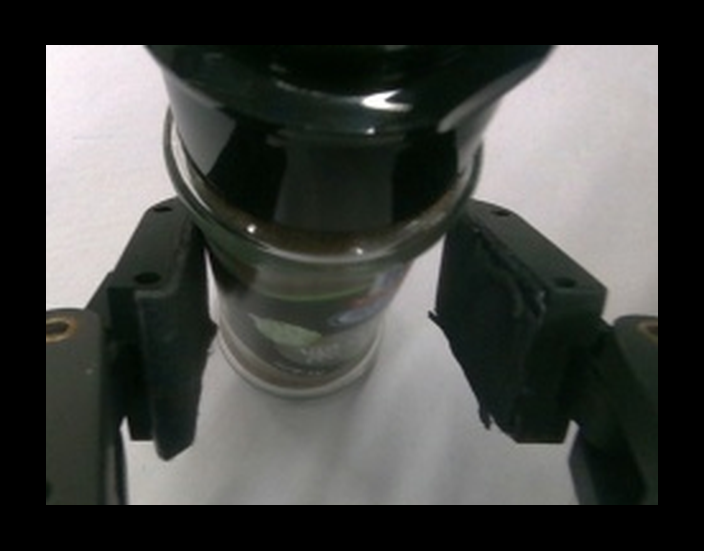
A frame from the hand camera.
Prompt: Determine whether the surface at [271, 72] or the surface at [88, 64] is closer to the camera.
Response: The surface at [271, 72]

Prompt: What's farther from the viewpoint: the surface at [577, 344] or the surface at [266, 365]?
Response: The surface at [266, 365]

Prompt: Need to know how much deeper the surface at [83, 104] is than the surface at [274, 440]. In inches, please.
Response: 1.4 inches

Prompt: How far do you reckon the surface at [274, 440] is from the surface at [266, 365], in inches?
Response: 1.2 inches

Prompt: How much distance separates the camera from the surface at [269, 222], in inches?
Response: 2.2 inches

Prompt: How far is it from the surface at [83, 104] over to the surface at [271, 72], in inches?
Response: 5.9 inches

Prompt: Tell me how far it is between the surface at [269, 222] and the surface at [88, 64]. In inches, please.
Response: 6.0 inches

